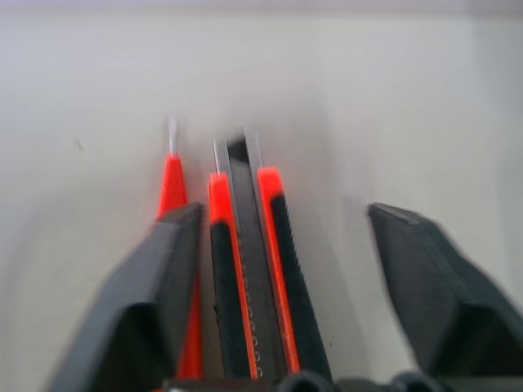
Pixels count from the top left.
Tell me the distance between the camera and the small orange screwdriver at [173, 183].
[A] 3.6 centimetres [B] 6.4 centimetres [C] 2.0 centimetres [D] 11.5 centimetres
D

What distance is there between the black-and-orange utility knife at [254, 277] and the small orange screwdriver at [173, 183]?
[A] 8.0 centimetres [B] 14.5 centimetres [C] 4.4 centimetres
C

Of the surface at [222, 112] and the black-and-orange utility knife at [254, 277], which one is farther from the camera?
[A] the surface at [222, 112] [B] the black-and-orange utility knife at [254, 277]
A

